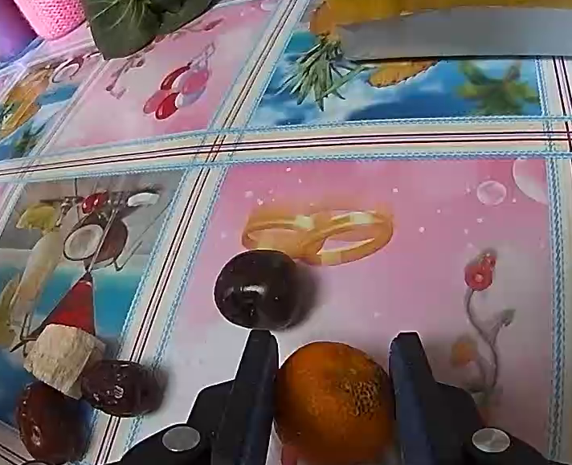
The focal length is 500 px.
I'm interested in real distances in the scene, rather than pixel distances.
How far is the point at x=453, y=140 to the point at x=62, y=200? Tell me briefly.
19.3 cm or so.
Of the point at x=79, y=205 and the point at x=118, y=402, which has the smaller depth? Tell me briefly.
The point at x=118, y=402.
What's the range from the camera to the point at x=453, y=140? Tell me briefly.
Depth: 17.1 cm.
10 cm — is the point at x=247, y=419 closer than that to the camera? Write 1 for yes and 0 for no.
1
